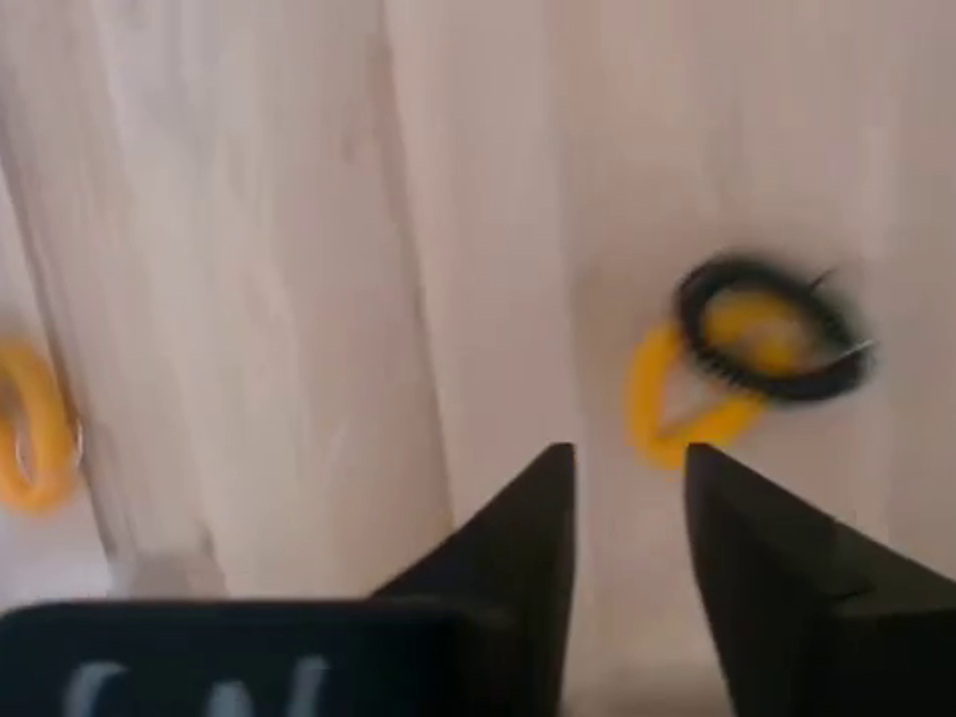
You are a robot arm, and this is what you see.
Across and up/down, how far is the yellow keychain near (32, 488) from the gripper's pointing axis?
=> 209mm to the left, then 67mm down
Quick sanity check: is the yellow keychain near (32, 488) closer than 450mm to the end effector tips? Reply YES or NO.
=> YES
